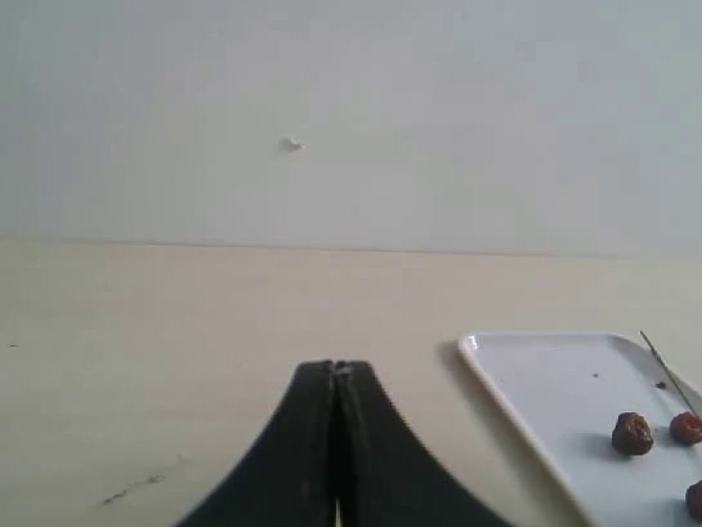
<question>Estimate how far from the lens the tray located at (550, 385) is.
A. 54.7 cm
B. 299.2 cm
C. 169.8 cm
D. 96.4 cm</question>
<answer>A. 54.7 cm</answer>
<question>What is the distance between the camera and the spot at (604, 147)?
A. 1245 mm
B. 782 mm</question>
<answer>B. 782 mm</answer>
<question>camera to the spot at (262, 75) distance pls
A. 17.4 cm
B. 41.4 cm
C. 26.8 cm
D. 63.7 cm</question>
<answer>D. 63.7 cm</answer>
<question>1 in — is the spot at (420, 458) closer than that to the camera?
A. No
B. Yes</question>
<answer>A. No</answer>
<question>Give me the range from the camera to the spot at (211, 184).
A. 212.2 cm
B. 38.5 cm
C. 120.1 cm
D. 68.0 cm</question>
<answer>D. 68.0 cm</answer>
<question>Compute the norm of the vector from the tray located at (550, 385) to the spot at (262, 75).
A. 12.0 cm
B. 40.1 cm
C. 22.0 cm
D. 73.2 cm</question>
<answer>B. 40.1 cm</answer>
